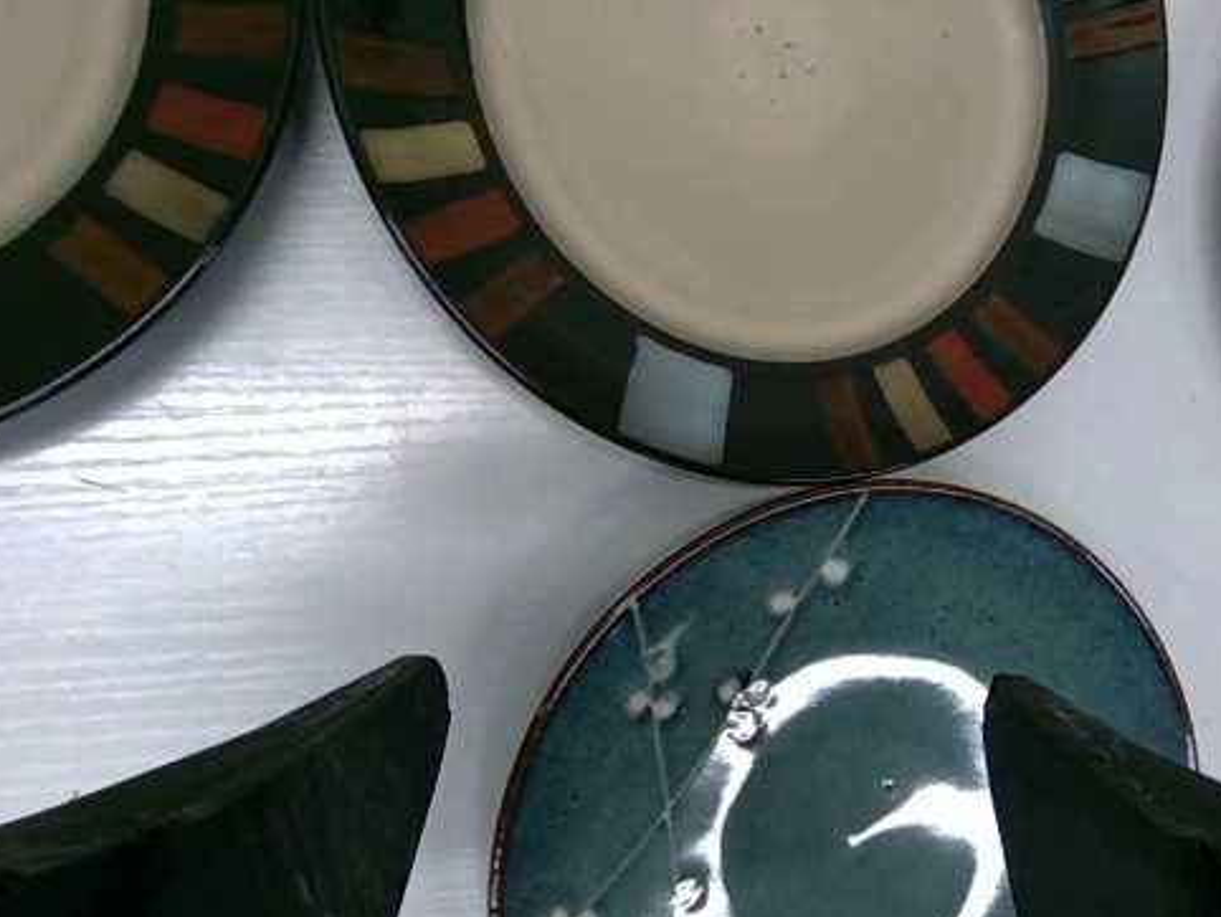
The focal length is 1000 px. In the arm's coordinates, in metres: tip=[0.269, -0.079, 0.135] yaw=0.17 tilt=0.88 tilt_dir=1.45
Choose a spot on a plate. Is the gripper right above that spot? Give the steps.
Plate: at (781, 216)
Spot straight below the gripper: (593, 621)
Error right in the picture ≈ 0.052 m
Error up in the picture ≈ 0.106 m
Picture right, in the arm's axes = (cos(yaw), sin(yaw)) = (cos(0.17), sin(0.17)) = (0.986, 0.169)
Picture up, in the arm's axes = (-sin(yaw), cos(yaw)) = (-0.169, 0.986)
Move = error right × picture right + error up × picture up = 0.052 × (0.986, 0.169) + 0.106 × (-0.169, 0.986) = (0.033, 0.113) m
New position = tip + move = (0.269, -0.079) + (0.033, 0.113) = (0.302, 0.034) m
Length of the move = √(0.033² + 0.113²) = 0.118 m
Lined up (within 0.02 m)? 0.118 ≥ 0.02, so no
